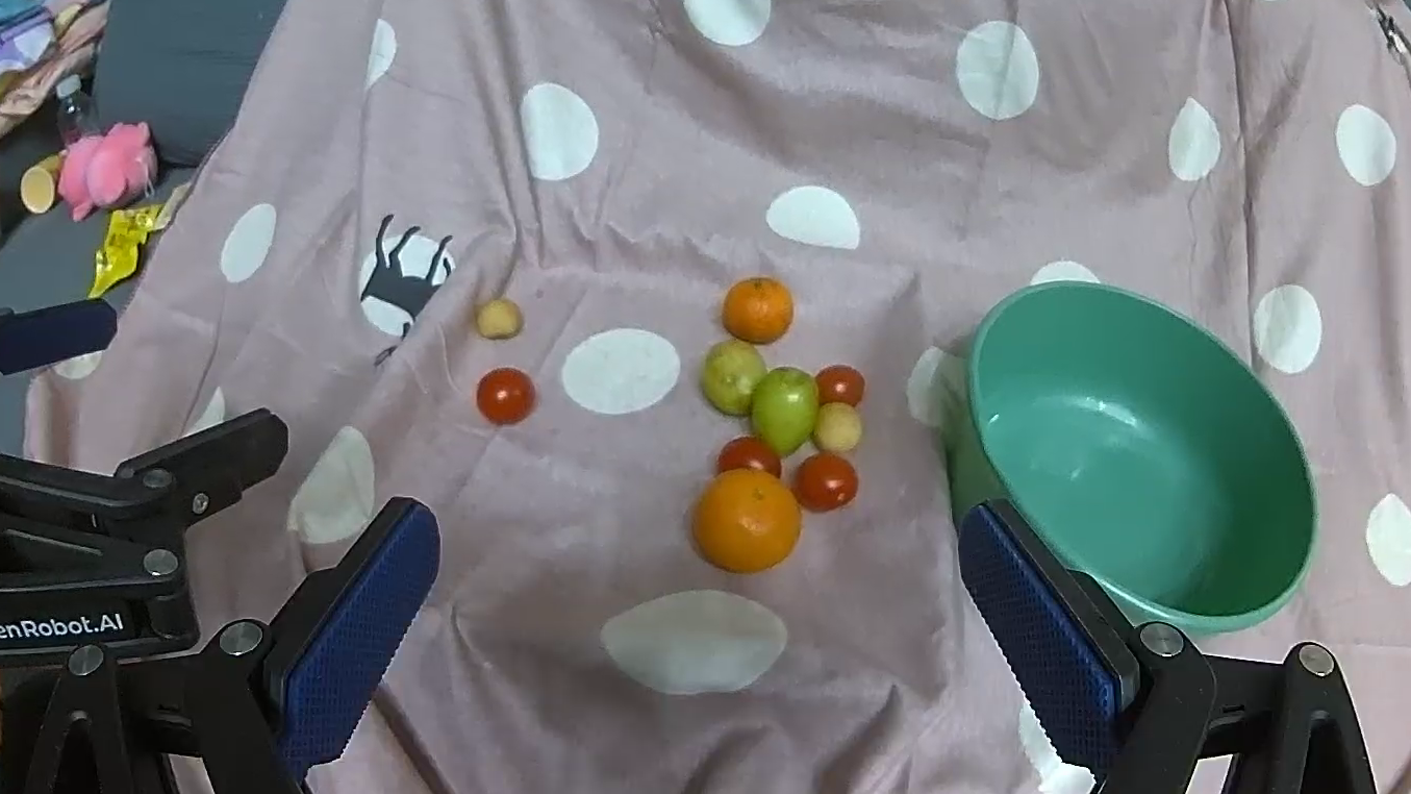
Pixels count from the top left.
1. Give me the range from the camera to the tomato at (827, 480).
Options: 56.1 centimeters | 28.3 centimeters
28.3 centimeters
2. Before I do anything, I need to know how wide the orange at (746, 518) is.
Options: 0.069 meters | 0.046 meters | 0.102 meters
0.046 meters
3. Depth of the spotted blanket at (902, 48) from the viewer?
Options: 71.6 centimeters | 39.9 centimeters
39.9 centimeters
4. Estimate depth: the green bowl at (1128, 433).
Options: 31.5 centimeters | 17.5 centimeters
31.5 centimeters
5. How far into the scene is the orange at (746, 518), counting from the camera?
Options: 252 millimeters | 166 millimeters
252 millimeters
